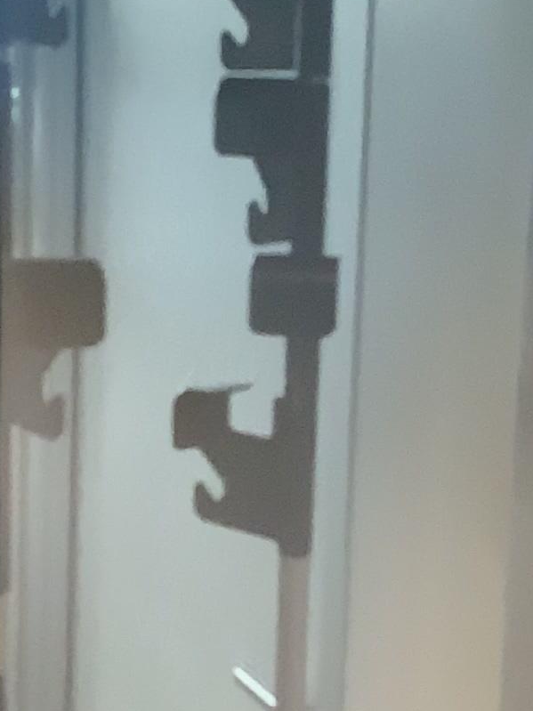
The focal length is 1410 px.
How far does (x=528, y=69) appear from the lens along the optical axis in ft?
3.28

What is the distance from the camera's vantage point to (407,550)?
1207mm

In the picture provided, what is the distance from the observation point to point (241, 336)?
1.60 metres

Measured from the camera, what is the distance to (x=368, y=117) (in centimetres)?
127

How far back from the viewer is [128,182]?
1732 millimetres

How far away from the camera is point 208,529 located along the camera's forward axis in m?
1.81

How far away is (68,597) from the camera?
1952 mm

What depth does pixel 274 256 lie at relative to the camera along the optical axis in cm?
142

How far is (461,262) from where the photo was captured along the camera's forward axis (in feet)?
3.68
